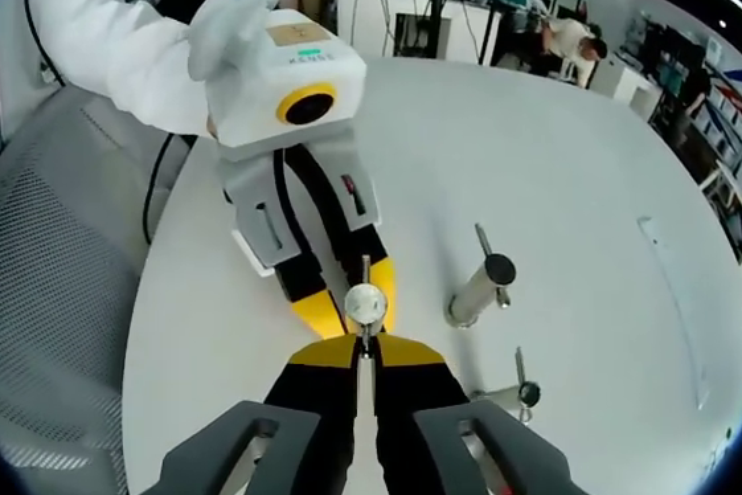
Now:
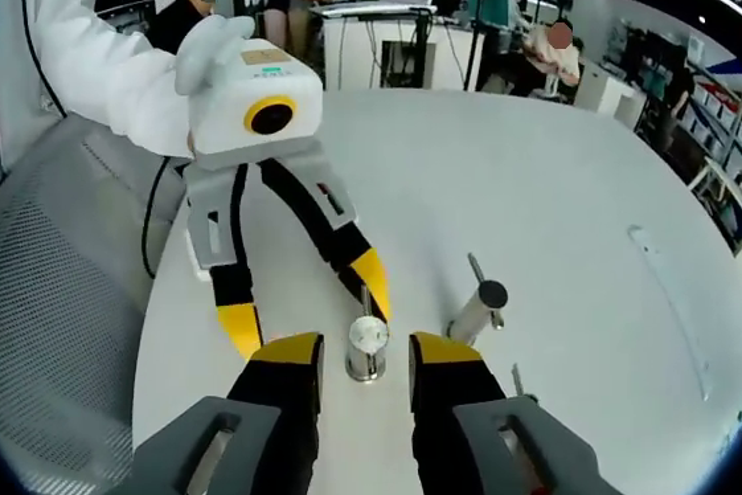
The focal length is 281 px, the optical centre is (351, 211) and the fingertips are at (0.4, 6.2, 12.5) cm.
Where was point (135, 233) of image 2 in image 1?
[137, 201]
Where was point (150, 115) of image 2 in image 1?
[160, 95]
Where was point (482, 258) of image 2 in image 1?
[489, 230]
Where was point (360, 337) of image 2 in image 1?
[356, 307]
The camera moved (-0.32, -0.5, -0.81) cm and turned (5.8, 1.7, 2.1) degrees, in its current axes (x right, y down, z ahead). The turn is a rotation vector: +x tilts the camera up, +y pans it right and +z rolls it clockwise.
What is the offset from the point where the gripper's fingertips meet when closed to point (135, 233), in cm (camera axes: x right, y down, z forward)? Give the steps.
In image 1: (137, 201)
Lens distortion: too large to triangulate
Depth by eye ≈ 23.3 cm
Right of the camera ≈ -23.0 cm
Down from the camera ≈ 2.4 cm
Offset = (right, down, depth) - fingertips = (-23.0, 2.4, 23.3) - (0.4, 6.2, 12.5) = (-23.4, -3.8, 10.8) cm
Is that point where the fingertips would close? no
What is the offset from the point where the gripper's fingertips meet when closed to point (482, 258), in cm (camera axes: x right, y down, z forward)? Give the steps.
In image 1: (489, 230)
Lens distortion: small
Without the rotation = (489, 230) rotated by (-5.8, -1.7, -2.1) degrees = (481, 253)
Shift in y = 253 - 258 = -5 px, too small to triangulate
Depth by eye ≈ 22.9 cm
Right of the camera ≈ 11.6 cm
Down from the camera ≈ 4.2 cm
Offset = (right, down, depth) - fingertips = (11.6, 4.2, 22.9) - (0.4, 6.2, 12.5) = (11.2, -2.0, 10.4) cm
Is that point where the fingertips would close? no
